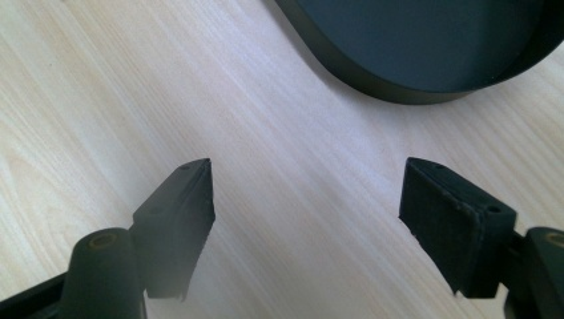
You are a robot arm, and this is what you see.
Depth reading at point [28, 120]? A rough figure will do.
around 166 millimeters
Looking at this photo, is point [16, 65] or point [121, 234] farther from where the picture was taken?
point [16, 65]
Looking at this photo, what's the depth of point [209, 275]? A rough figure will do.
around 163 millimeters
Can you tell how far point [458, 39] is from the camera? A rough figure will do.
around 169 millimeters
Depth to point [43, 169], please. A rough figure will do.
around 165 millimeters
How far back from the lens is point [27, 85]? A rough figure will do.
around 167 millimeters
Distance, point [16, 65] to point [121, 234]? A rough figure will do.
around 171 millimeters
